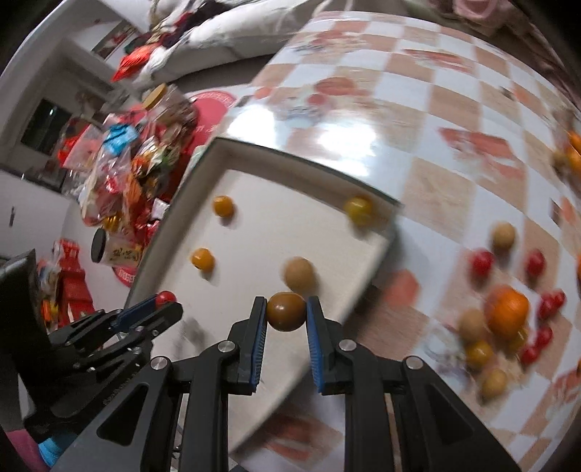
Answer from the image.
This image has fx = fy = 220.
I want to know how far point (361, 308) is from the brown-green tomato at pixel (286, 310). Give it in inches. 3.3
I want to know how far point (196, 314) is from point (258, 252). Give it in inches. 3.7
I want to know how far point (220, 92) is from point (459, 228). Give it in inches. 32.2
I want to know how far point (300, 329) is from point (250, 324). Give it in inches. 3.6
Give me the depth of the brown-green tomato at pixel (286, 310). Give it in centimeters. 10.9
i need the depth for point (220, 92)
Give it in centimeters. 63.3
